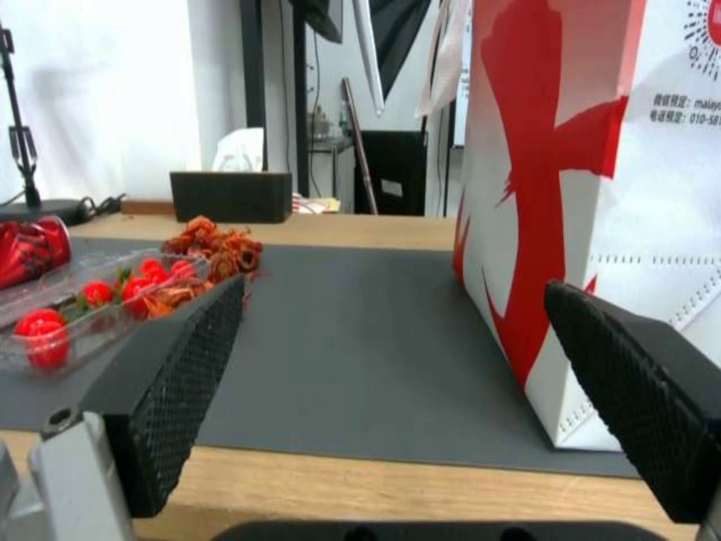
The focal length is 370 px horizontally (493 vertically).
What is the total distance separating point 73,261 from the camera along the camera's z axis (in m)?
0.515

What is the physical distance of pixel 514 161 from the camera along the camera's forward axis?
0.949 ft

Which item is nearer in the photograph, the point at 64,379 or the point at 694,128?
the point at 694,128

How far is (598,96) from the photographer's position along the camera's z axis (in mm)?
195

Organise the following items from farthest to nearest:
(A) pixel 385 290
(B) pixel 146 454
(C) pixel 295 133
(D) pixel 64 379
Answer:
(C) pixel 295 133
(A) pixel 385 290
(D) pixel 64 379
(B) pixel 146 454

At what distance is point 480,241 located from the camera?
0.369 metres

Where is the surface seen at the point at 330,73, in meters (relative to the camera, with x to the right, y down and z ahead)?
(-0.225, -1.083, 2.663)

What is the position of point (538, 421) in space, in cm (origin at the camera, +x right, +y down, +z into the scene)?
(12.5, 8.0, 25.6)

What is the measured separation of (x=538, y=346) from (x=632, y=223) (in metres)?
0.083

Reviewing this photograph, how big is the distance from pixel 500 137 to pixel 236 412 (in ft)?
0.895

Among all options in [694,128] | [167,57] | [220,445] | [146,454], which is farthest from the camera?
[167,57]

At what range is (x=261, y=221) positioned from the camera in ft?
2.491

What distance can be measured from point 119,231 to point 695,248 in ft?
2.704

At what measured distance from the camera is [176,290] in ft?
1.240

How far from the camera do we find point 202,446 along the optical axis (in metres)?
0.242

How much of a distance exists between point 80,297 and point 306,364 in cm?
24.9

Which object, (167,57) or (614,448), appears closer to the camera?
(614,448)

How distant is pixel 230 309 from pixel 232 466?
0.146 metres

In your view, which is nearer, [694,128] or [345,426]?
[694,128]

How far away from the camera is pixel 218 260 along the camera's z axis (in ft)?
1.505

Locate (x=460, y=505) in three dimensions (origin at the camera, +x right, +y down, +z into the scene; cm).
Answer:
(5.6, 9.9, 20.3)

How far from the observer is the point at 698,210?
0.200m

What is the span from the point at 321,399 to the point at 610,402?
21.7 centimetres
